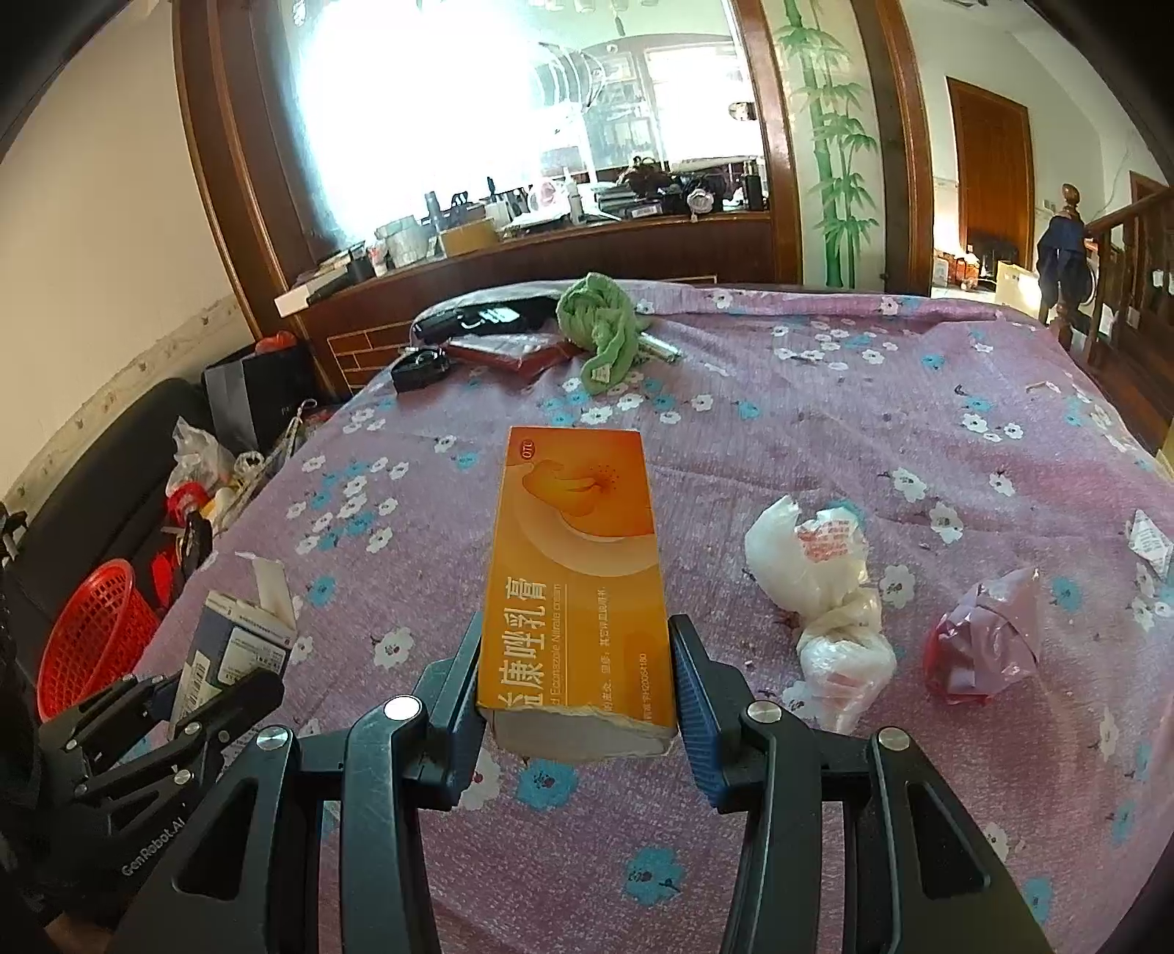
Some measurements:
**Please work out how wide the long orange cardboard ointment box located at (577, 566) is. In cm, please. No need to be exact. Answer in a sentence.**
To fit around the long orange cardboard ointment box located at (577, 566), the fingers should spread 5 centimeters.

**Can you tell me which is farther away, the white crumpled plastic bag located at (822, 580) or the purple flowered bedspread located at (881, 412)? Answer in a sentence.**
Between the white crumpled plastic bag located at (822, 580) and the purple flowered bedspread located at (881, 412), the more distant from the lens is the purple flowered bedspread.

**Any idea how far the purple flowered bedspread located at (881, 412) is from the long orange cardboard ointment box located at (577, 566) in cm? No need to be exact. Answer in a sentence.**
The vector from the purple flowered bedspread located at (881, 412) to the long orange cardboard ointment box located at (577, 566) has a length of 29 centimeters.

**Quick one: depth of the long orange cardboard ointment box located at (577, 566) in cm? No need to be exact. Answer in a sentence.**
The camera sees the long orange cardboard ointment box located at (577, 566) at a depth of 12 centimeters.

